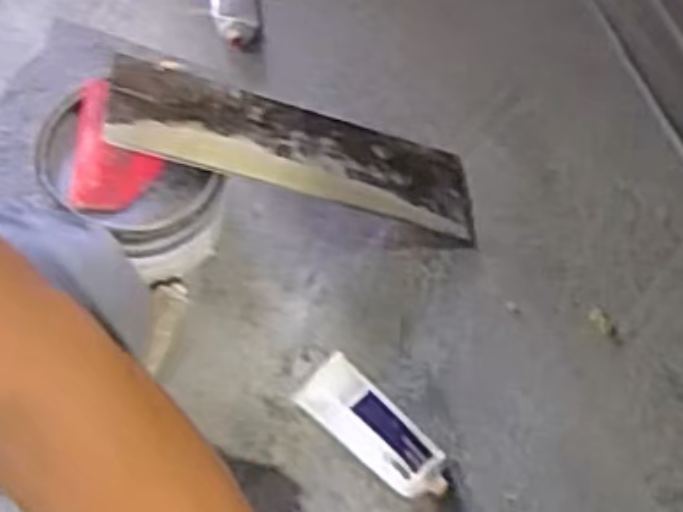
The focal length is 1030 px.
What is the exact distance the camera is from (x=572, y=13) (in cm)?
94.9

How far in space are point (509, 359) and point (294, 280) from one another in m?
0.190

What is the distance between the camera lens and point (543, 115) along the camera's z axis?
94.3 cm

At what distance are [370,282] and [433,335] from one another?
0.069 m

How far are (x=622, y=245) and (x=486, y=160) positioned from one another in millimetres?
137

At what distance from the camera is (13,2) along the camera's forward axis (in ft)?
3.043

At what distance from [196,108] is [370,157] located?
0.161 meters

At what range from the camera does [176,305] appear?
0.836 m

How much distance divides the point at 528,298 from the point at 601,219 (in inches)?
4.05

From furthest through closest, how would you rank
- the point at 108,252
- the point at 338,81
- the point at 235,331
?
the point at 338,81
the point at 235,331
the point at 108,252

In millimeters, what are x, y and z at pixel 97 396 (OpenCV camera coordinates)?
(-92, 53, 380)

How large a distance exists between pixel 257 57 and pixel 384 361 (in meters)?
0.302

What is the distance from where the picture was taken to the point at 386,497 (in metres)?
0.815

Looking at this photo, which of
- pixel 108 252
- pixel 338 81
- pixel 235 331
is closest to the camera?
pixel 108 252

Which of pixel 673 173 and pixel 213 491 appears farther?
pixel 673 173

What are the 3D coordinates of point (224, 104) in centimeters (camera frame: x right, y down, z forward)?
(-9.3, -12.1, 81.3)

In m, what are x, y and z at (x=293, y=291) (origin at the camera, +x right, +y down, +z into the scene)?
(-0.041, 0.030, 0.868)

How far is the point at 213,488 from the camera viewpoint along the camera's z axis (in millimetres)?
417

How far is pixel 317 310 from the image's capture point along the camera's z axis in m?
0.864

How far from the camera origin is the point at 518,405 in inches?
33.55

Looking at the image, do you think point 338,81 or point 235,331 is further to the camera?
point 338,81

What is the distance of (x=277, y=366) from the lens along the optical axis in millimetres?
843

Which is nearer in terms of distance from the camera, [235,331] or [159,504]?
[159,504]
